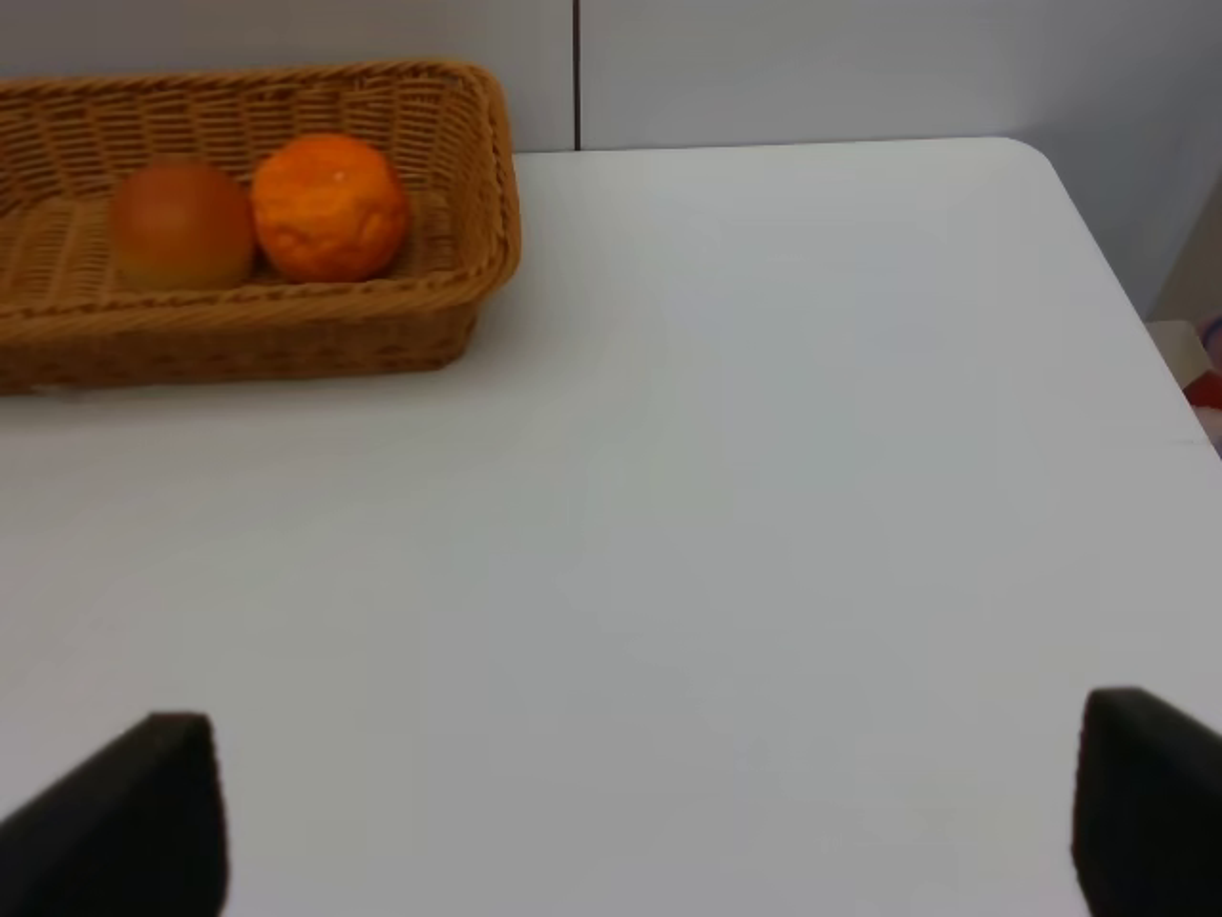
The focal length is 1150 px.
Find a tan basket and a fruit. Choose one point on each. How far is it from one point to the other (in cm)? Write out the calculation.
Tan basket: pixel (73, 134), depth ~ 58.3 cm
Fruit: pixel (333, 214), depth ~ 51.4 cm
Offset across the image ~ 15.6 cm
Depth offset = 58.3 - 51.4 = 6.9 cm
Straight-line distance = sqrt(offset across the image**2 + depth offset**2) = sqrt(15.6**2 + 6.9**2) = 17.1 cm
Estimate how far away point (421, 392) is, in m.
0.524
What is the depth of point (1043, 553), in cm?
46.1
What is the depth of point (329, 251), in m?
0.518
